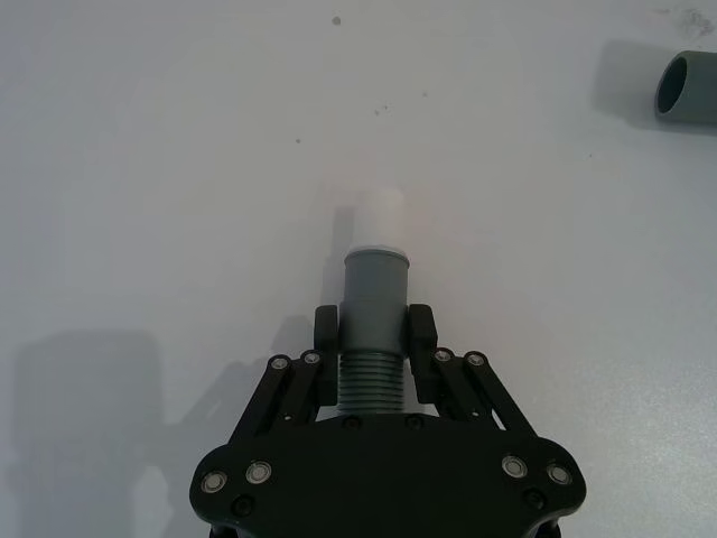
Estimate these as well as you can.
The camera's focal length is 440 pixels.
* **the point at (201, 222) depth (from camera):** 20 cm
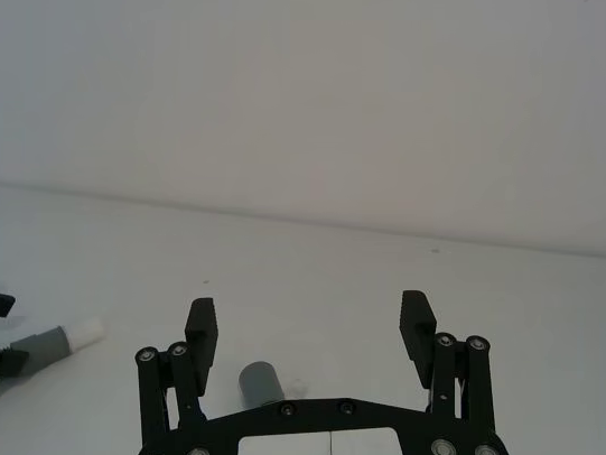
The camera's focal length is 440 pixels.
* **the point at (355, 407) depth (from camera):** 12 cm
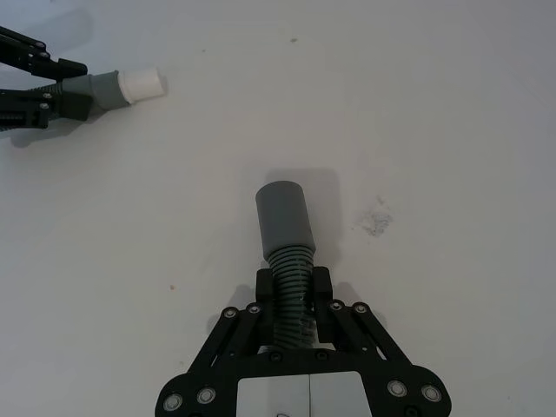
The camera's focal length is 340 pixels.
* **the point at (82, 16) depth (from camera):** 30 cm
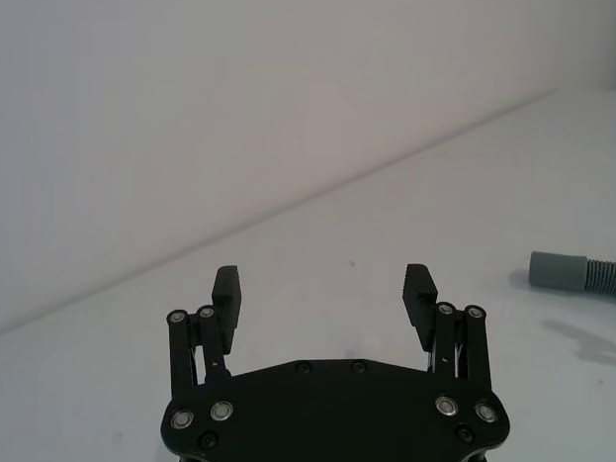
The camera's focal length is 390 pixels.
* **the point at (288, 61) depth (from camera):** 47 cm
